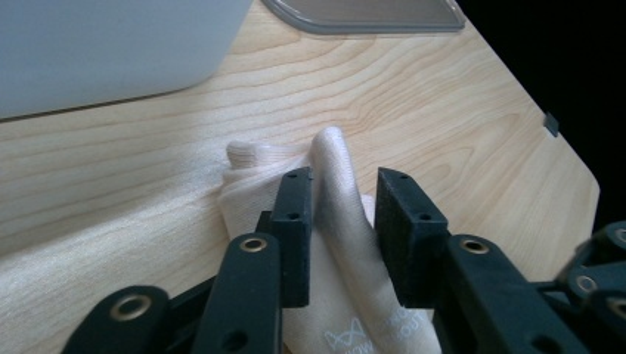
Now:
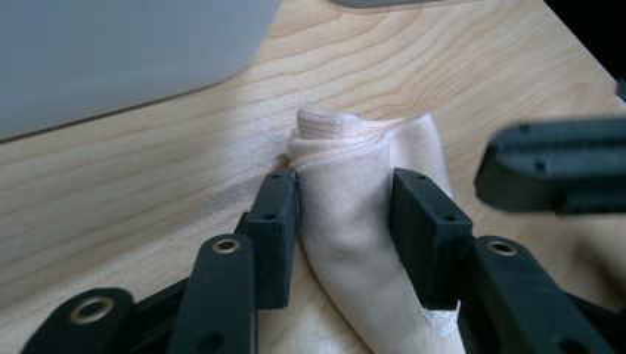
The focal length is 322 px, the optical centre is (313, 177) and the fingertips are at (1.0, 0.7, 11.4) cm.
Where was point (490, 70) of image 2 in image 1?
[434, 96]
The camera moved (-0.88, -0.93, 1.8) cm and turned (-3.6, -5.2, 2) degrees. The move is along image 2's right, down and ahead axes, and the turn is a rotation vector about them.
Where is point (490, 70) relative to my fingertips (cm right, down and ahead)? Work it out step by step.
Match in image 1: (434, 96)
Lens distortion: small, but the parallax is too slight for a reliable depth
Depth by eye ≈ 23.5 cm
Right of the camera ≈ 13.1 cm
Down from the camera ≈ -7.9 cm
Offset = (right, down, depth) - fingertips = (13.1, -7.9, 23.5) - (1.0, 0.7, 11.4) = (12.1, -8.6, 12.1) cm
Between the fingers? no
